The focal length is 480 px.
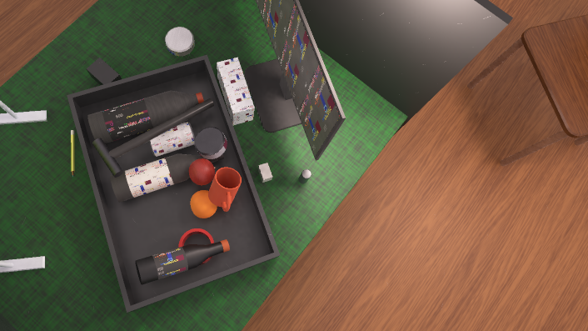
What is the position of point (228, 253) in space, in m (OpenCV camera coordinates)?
(-0.177, 0.238, 1.307)

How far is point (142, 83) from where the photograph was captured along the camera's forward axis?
136.1cm

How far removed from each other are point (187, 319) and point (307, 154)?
555 millimetres

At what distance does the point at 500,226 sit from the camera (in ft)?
6.911

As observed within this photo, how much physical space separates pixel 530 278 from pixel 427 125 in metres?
0.753

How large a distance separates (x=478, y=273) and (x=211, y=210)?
128.3 centimetres

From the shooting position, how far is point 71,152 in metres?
1.317

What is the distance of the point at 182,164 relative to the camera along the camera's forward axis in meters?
1.277

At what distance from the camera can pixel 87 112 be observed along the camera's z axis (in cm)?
135.5

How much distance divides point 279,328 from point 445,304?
0.676 meters

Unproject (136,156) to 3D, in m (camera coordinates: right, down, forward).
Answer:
(-0.444, -0.026, 1.341)

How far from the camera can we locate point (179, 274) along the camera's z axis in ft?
4.189

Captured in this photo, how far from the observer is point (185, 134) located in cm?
130.9

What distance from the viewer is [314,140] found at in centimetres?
122.1

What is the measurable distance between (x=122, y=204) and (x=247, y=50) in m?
0.589

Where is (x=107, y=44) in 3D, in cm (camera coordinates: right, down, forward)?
(-56.0, -36.3, 141.8)

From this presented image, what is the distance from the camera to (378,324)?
6.353ft
